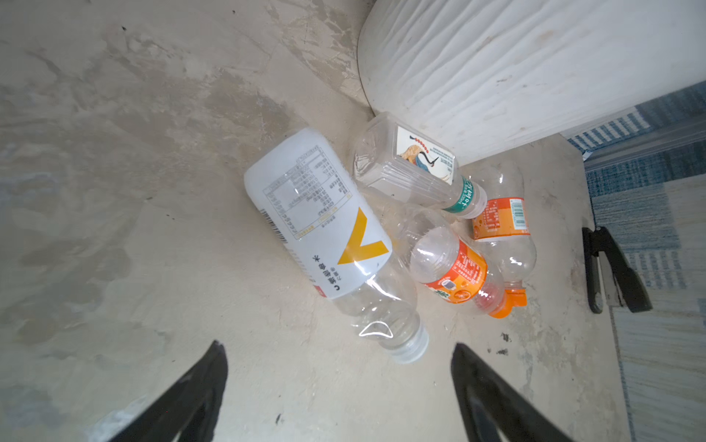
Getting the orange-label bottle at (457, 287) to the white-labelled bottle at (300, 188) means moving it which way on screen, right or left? left
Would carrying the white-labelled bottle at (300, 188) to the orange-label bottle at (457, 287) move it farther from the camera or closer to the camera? farther
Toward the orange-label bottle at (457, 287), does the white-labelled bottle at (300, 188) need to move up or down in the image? down
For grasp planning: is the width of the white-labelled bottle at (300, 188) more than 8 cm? no
